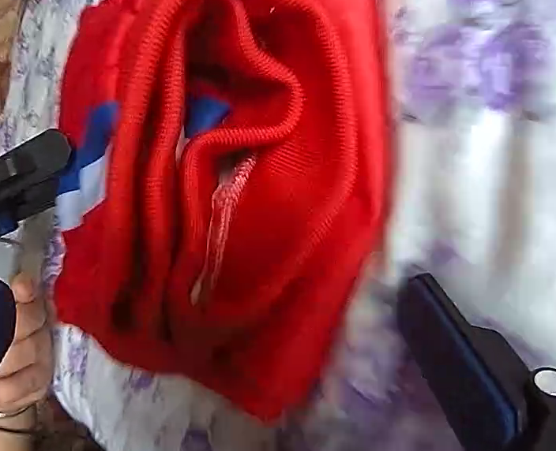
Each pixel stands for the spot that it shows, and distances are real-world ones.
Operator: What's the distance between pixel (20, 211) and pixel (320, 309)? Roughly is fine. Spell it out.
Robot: two hundred thirty millimetres
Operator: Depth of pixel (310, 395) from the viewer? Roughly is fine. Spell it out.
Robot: one hundred twenty-seven millimetres
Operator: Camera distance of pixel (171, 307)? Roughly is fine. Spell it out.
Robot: one hundred thirty-eight millimetres
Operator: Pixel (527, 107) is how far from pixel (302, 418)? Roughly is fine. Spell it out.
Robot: ninety-six millimetres
